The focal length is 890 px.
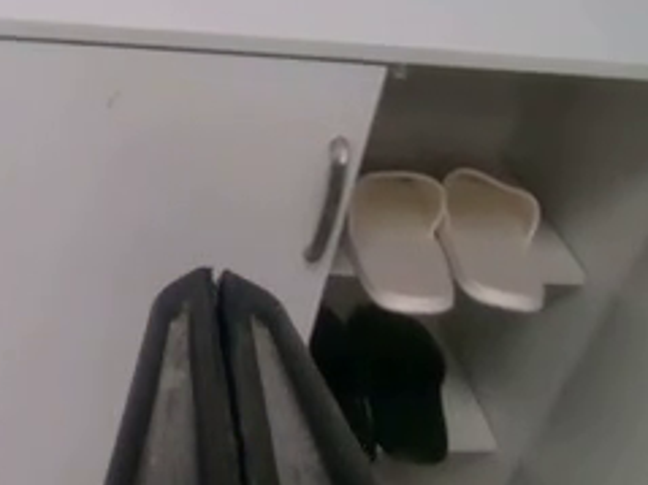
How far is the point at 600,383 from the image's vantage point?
0.615m

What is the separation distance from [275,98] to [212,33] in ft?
0.153

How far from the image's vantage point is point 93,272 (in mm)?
467

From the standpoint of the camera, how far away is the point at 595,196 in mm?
641

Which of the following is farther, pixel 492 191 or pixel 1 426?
pixel 492 191

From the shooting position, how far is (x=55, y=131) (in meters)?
0.414

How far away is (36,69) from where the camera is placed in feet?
1.292

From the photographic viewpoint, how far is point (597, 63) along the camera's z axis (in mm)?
474

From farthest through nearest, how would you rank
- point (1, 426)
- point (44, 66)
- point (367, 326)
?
point (367, 326) → point (1, 426) → point (44, 66)

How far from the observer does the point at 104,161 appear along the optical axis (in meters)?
0.431

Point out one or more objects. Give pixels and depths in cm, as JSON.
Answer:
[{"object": "cabinet", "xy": [174, 166], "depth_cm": 44.5}]

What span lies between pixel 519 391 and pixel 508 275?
143 millimetres

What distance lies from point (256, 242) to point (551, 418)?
0.963ft

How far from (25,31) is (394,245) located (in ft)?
0.961

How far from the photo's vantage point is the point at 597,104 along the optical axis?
0.647 m

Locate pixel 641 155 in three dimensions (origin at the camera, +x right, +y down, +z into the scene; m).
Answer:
(0.187, -0.050, 0.598)

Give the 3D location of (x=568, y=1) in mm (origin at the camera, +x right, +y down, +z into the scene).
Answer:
(129, -131, 541)

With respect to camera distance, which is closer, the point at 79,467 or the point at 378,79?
the point at 378,79
